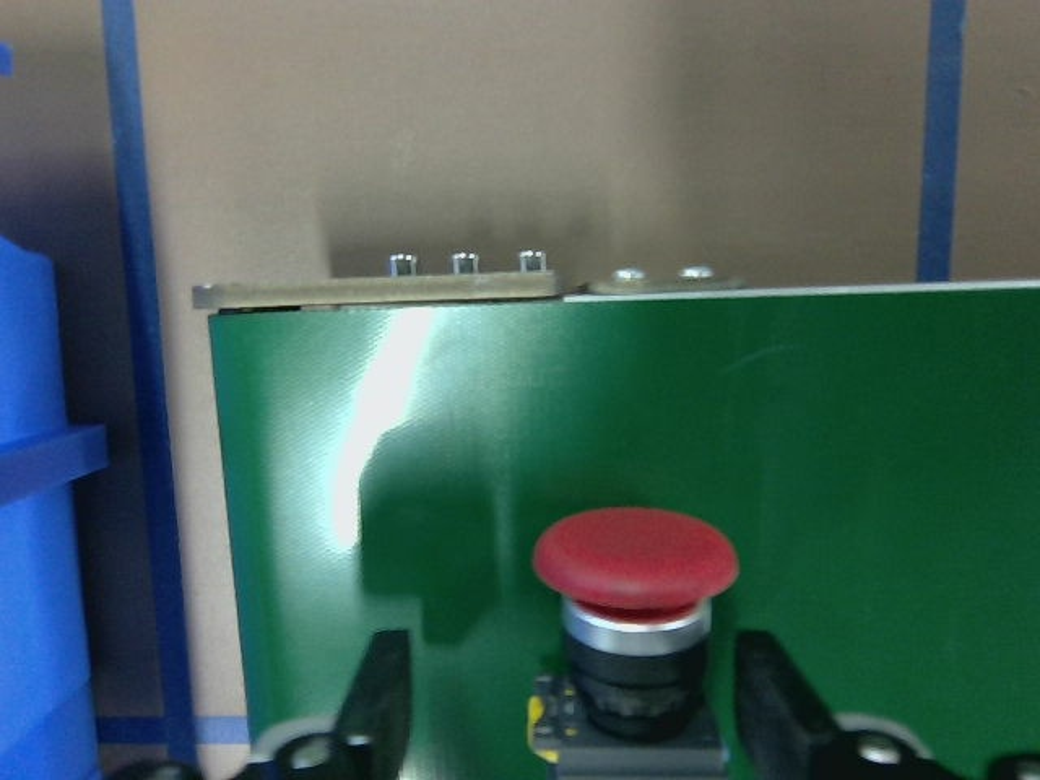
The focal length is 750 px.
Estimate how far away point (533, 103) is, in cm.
23.5
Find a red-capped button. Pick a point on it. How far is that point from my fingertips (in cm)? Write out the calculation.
Where the fingertips would meet: pixel (582, 662), depth ≈ 16.0 cm
Red-capped button: pixel (637, 559), depth ≈ 15.8 cm
Forward = object depth - fingertip depth = 15.8 - 16.0 = -0.2 cm
Right of the fingertips ≈ 1.1 cm
Down from the fingertips ≈ -2.3 cm
Total distance = √(forward² + right² + down²) = √((-0.2)² + 1.1² + (-2.3)²) = 2.6 cm
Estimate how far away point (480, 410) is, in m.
0.176
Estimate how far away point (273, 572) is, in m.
0.182
